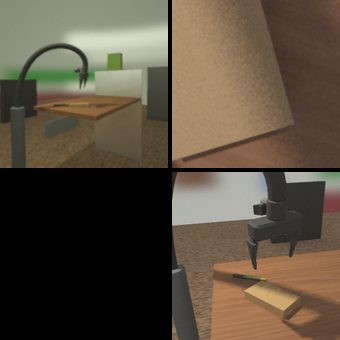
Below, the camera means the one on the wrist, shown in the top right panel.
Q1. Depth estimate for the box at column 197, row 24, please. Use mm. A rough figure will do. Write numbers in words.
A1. two hundred twenty-five millimetres

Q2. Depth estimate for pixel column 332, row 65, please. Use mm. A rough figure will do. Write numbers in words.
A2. two hundred seventy-five millimetres

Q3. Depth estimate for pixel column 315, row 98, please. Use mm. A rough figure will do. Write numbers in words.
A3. two hundred seventy-six millimetres

